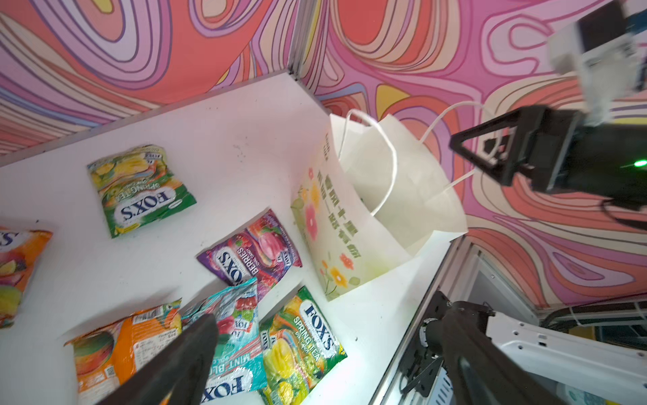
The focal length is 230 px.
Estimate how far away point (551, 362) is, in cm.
30.8
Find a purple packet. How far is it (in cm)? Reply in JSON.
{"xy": [257, 252], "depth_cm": 41.9}
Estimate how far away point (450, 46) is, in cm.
47.6
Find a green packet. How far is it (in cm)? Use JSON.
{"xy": [142, 194], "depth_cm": 39.7}
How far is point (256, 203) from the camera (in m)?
0.502
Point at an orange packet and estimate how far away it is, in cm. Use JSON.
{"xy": [113, 350], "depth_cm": 29.0}
